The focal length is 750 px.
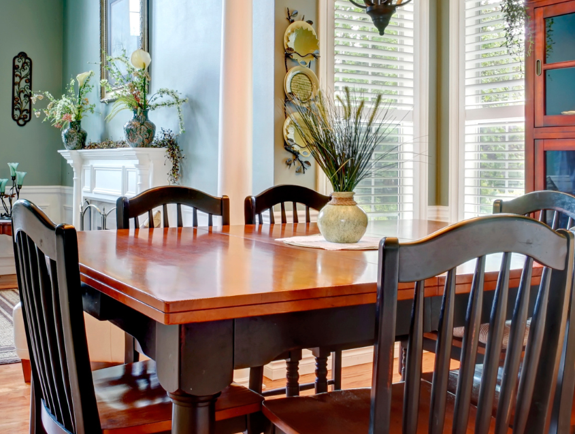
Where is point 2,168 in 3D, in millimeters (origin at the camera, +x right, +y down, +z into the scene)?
(-2767, -488, 7525)

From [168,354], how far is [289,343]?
9.4 inches

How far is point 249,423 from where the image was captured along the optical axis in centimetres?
175

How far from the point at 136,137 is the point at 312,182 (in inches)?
66.5

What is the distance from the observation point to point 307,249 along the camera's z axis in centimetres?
212

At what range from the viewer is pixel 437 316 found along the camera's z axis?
5.97 ft

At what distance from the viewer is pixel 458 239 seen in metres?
1.27

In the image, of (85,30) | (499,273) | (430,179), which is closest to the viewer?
(499,273)

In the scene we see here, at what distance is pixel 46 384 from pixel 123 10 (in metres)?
4.87

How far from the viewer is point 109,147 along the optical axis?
578cm

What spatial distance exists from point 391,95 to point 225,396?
2.90 meters

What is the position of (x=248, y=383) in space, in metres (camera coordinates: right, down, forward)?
(-0.16, 0.69, 3.21)

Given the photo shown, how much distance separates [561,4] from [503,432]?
2289 millimetres

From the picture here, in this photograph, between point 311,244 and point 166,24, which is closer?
point 311,244

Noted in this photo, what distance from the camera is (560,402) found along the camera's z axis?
4.93ft

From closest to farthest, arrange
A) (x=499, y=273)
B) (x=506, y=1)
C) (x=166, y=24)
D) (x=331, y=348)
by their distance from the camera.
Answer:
(x=499, y=273)
(x=331, y=348)
(x=506, y=1)
(x=166, y=24)

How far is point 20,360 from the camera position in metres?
4.12

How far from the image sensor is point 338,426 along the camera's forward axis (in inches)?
63.1

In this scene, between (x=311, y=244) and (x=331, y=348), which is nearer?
(x=331, y=348)

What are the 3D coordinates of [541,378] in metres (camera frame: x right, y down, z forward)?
(0.49, 0.31, 1.46)

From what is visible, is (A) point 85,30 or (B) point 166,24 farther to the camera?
(A) point 85,30

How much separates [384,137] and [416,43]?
621mm

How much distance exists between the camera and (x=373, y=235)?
253cm
